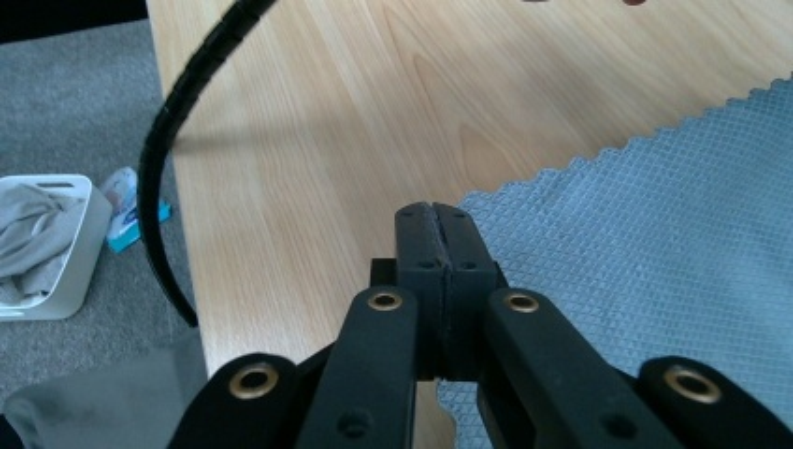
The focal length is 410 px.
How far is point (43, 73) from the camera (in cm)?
98.6
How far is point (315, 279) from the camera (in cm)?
16.5
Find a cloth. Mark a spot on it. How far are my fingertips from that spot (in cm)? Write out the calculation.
Where the fingertips would meet: pixel (428, 248), depth: about 11.2 cm
Cloth: pixel (40, 216), depth: about 77.0 cm
Forward = object depth - fingertip depth = 77.0 - 11.2 = 65.8 cm
Right of the fingertips: about -68.7 cm
Down from the fingertips: about -2.2 cm
Distance = sqrt(forward^2 + right^2 + down^2) = sqrt(65.8^2 + (-68.7)^2 + (-2.2)^2) = 95.2 cm
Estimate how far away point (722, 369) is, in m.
0.153
